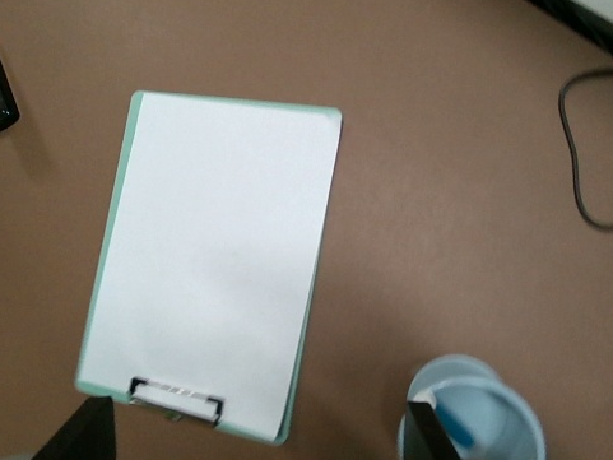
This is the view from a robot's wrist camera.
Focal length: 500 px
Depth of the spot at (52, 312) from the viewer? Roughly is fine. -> around 20 inches
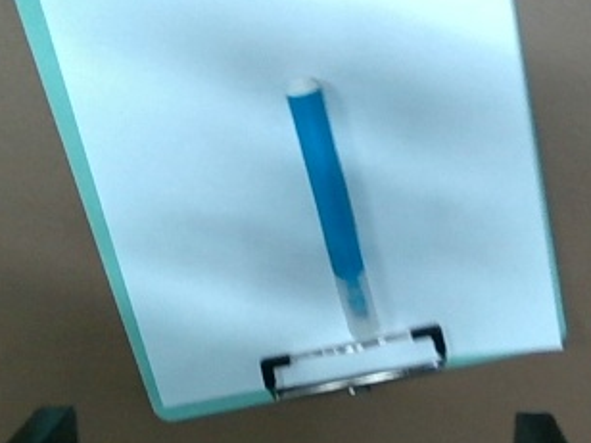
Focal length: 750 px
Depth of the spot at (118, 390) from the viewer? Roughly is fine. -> around 16 inches
